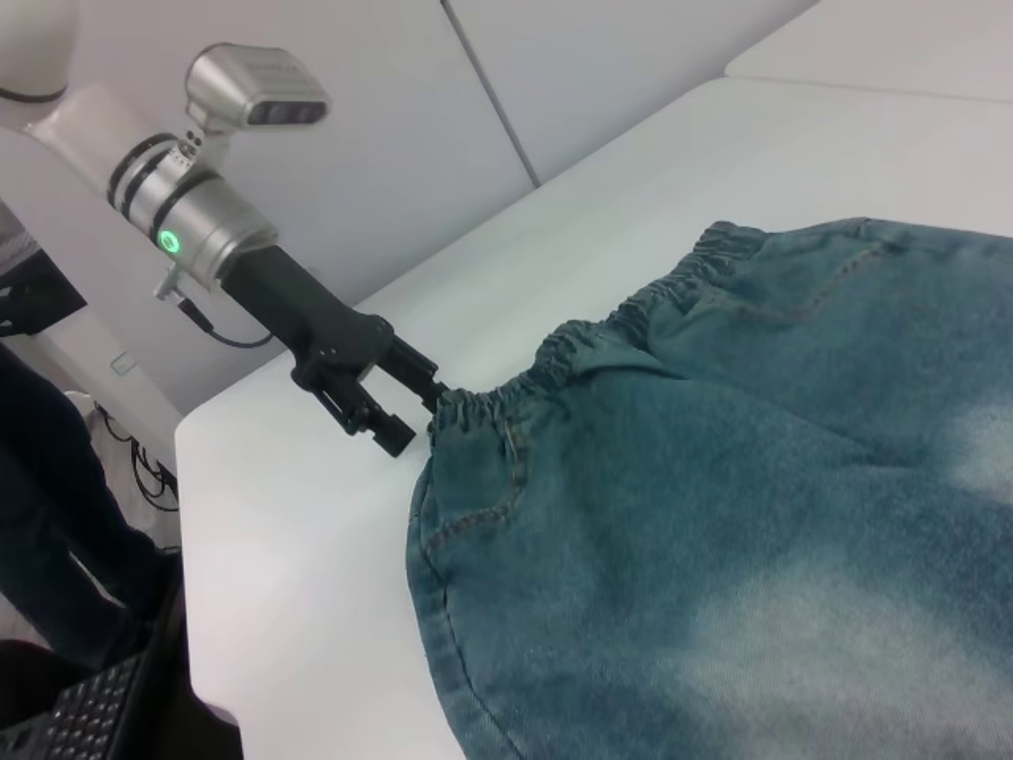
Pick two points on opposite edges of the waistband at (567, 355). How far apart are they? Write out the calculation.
Real size ≈ 23.1 cm
Opposite edges: (457, 425), (765, 231)
Size in pixels = sqrt((765 - 457)^2 + (425 - 231)^2) = 364 px
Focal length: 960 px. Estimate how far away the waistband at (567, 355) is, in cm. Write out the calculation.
Depth = focal length * real size / size in pixels = 960 * 23.1 / 364 = 60.9 cm
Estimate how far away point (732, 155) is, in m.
0.745
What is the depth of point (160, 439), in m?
1.773
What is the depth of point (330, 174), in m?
0.832
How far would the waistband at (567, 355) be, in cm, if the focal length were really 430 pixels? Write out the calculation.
Depth = focal length * real size / size in pixels = 430 * 23.1 / 364 = 27.3 cm
